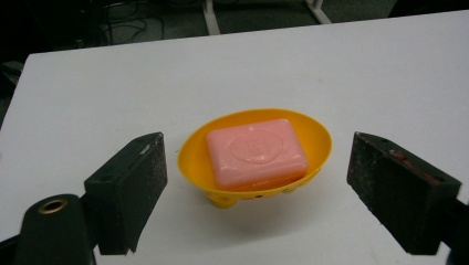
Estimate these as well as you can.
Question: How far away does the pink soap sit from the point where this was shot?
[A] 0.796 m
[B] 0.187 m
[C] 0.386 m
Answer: [B]

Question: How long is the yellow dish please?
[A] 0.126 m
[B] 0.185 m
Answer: [A]

